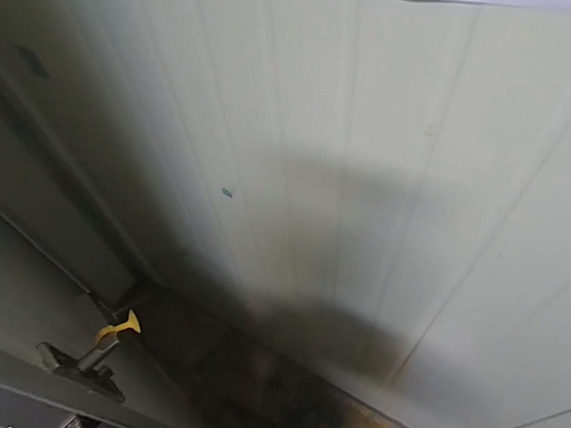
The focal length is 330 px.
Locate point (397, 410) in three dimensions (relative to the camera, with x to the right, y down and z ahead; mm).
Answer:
(391, 687, 1172)

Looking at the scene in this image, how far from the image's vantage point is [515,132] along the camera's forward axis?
32.0 cm

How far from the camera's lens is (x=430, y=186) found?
411mm

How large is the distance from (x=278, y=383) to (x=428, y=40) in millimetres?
1317

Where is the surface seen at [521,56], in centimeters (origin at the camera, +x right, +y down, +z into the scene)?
(19.5, -13.1, 27.7)

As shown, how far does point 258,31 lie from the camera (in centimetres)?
38.5

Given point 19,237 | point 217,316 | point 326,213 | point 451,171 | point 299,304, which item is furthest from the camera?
point 217,316

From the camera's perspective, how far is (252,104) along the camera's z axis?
0.48 meters

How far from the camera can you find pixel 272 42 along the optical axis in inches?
15.26

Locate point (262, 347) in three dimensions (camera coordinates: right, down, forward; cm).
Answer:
(-9.5, 55.5, 138.8)

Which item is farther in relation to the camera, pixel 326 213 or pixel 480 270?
pixel 326 213

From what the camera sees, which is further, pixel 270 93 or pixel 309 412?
pixel 309 412

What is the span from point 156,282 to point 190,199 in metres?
0.90

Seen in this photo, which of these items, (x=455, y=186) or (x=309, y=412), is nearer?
(x=455, y=186)

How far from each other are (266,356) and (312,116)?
117.9cm

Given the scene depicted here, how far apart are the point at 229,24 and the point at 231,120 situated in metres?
0.14

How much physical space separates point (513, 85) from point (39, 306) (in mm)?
1599

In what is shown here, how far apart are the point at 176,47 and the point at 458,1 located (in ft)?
1.20

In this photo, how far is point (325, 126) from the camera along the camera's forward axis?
43.2 centimetres

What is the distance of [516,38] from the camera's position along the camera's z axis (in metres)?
0.27

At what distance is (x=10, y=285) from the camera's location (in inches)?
46.26

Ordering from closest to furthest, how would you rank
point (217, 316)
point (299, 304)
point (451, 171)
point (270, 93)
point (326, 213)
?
point (451, 171) < point (270, 93) < point (326, 213) < point (299, 304) < point (217, 316)

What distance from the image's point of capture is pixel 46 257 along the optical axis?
123.6cm
